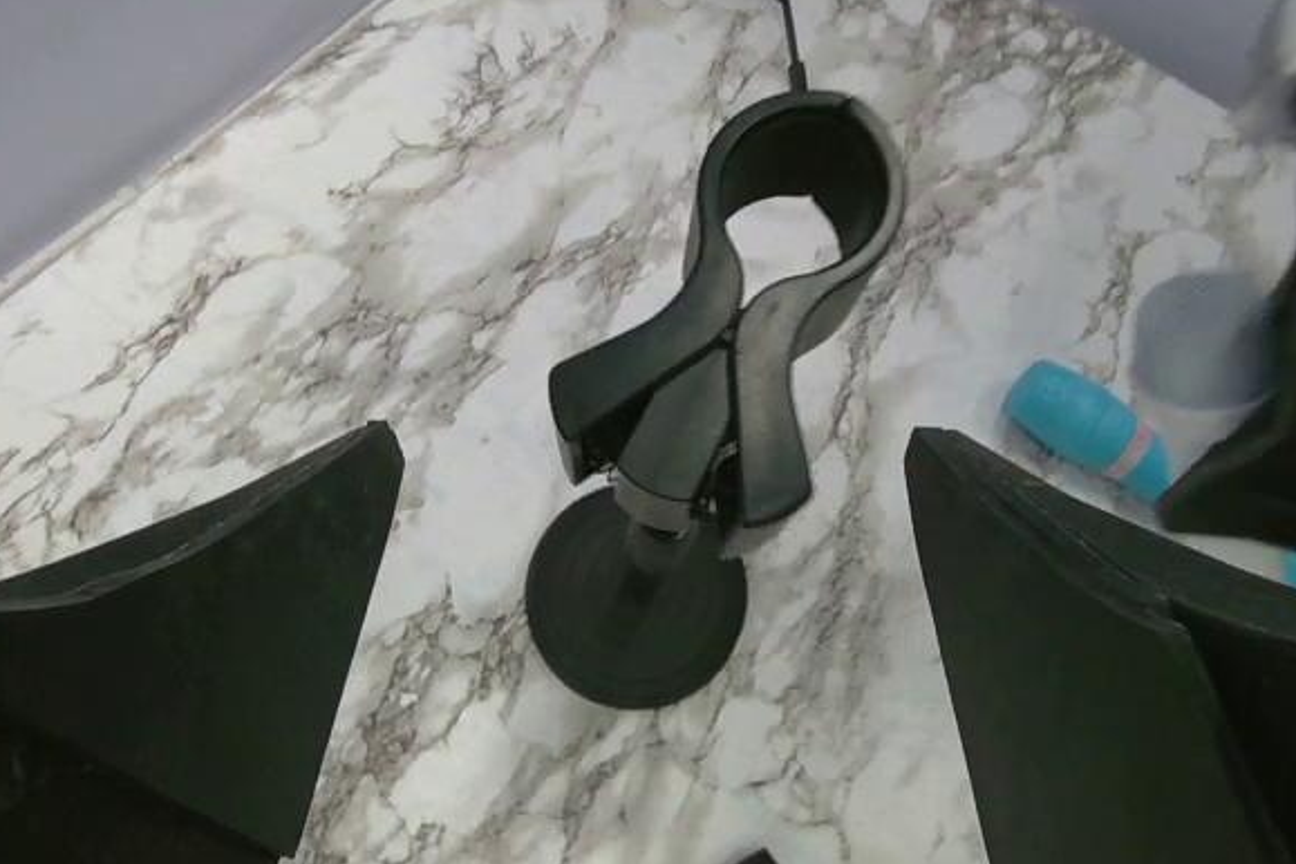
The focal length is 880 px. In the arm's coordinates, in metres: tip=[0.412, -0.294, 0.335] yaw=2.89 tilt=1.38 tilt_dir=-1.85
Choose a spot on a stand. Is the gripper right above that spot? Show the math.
Stand: pixel (681, 404)
Where the gripper would land: (651, 478)
Gap right in the image ≈ 0.005 m
Gap up in the image ≈ 0.015 m
Image right, in the arm's axes = (cos(yaw), sin(yaw)) = (cos(2.89), sin(2.89)) = (-0.969, 0.249)
Image up, in the arm's axes = (-sin(yaw), cos(yaw)) = (-0.249, -0.969)
Move = gap right × image right + gap up × image up = 0.005 × (-0.969, 0.249) + 0.015 × (-0.249, -0.969) = (-0.009, -0.013) m
Target = tip + move = (0.412, -0.294) + (-0.009, -0.013) = (0.403, -0.307) m
Length of the move = √((-0.009)² + (-0.013)²) = 0.016 m
Lined up (within 0.02 m)? 0.016 < 0.02, so yes
